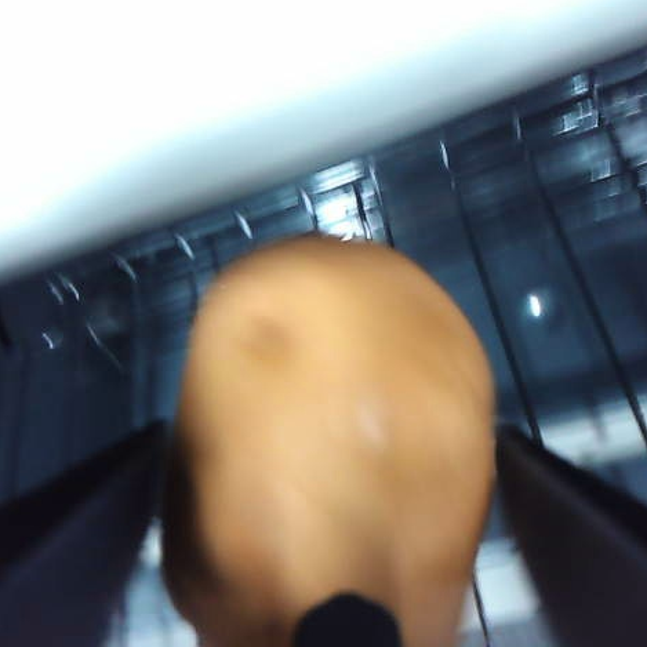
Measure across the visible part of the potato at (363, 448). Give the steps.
Real span ~ 5.6 cm
Opposite edges: (174, 435), (494, 457)
Span in the image = sqrt((494 - 174)**2 + (457 - 435)**2) = 321 px
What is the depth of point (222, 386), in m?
0.101
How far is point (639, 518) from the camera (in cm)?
9.2
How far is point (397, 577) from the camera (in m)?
0.091
